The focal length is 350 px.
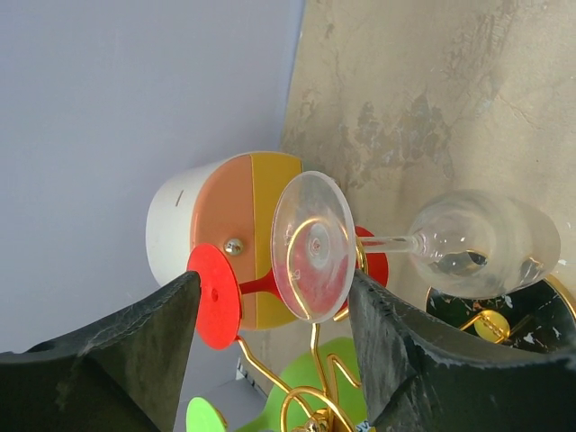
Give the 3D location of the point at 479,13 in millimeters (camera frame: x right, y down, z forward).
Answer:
(211, -231, 390)

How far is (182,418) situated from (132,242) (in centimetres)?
39.6

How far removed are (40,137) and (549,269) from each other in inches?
24.37

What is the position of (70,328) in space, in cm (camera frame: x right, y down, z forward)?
(-35.8, 17.6, 55.9)

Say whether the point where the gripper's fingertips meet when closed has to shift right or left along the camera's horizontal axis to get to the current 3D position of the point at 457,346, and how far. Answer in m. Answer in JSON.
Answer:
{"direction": "right", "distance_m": 0.041}

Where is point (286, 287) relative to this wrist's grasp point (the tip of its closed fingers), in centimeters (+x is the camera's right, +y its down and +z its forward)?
(0.5, 1.1, 3.4)

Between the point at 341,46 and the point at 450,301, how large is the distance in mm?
403

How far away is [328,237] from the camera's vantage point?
163 millimetres

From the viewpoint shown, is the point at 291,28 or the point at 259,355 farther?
the point at 259,355

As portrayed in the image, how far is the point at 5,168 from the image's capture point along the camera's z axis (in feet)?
1.464

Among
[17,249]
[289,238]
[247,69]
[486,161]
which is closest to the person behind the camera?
[289,238]

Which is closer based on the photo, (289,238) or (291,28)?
(289,238)

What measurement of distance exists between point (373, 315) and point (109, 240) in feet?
1.804

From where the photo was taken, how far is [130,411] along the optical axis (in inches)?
3.25

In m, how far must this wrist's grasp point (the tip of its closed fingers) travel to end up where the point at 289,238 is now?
0.037

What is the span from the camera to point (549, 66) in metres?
0.344

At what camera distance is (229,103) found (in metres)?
0.602

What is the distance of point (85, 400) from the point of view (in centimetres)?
6.4

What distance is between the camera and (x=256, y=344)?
75.0cm

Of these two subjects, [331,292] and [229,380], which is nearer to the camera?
[331,292]

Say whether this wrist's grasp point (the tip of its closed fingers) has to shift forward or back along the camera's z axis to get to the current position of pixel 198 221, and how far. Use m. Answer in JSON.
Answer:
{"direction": "forward", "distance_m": 0.240}

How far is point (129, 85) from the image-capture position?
1.639 feet

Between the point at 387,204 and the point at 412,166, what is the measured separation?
64mm

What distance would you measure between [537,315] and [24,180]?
63.0cm

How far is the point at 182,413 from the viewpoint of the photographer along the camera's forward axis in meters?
0.723

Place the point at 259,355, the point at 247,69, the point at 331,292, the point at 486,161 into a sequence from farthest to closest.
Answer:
the point at 259,355, the point at 247,69, the point at 486,161, the point at 331,292

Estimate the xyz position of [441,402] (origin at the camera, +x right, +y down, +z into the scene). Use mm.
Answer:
(26, 32, 60)
